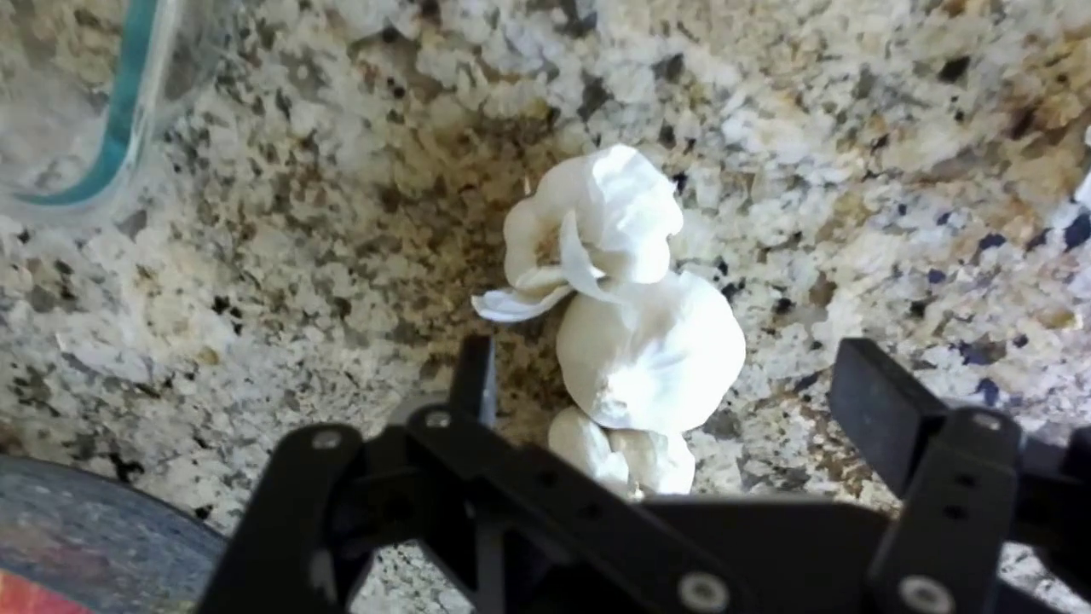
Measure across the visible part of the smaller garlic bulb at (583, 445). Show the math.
True size ≈ 3.4 cm
Edges: (553, 420), (628, 482)
Size in pixels = √((628 − 553)² + (482 − 420)²) = 97 px
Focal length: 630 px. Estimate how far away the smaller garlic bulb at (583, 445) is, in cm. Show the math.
Depth = focal length × true size / size in pixels = 630 × 3.4 / 97 = 22.1 cm
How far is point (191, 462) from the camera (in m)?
0.263
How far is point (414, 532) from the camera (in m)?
0.117
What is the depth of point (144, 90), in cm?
14.3
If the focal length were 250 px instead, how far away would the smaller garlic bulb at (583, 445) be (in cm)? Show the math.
Depth = focal length × true size / size in pixels = 250 × 3.4 / 97 = 8.8 cm
